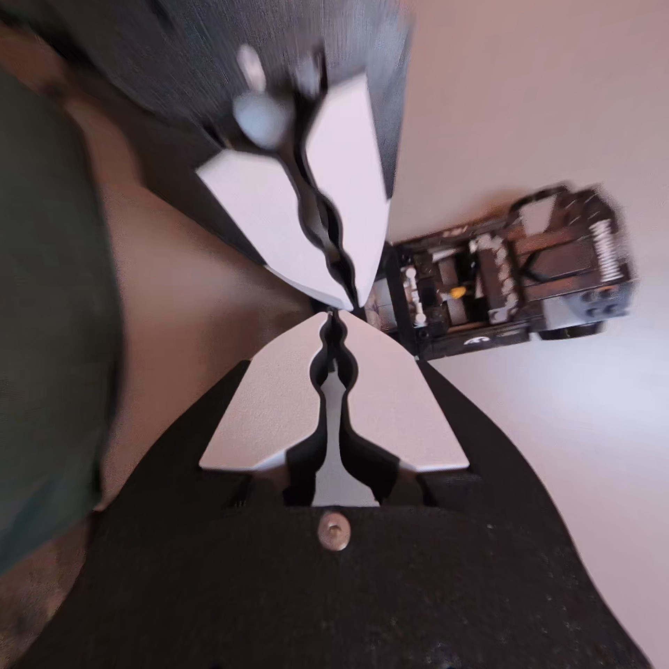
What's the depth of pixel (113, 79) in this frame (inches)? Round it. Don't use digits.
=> Three inches
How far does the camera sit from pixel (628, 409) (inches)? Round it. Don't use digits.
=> Six inches
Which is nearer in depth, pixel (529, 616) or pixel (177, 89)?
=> Pixel (529, 616)
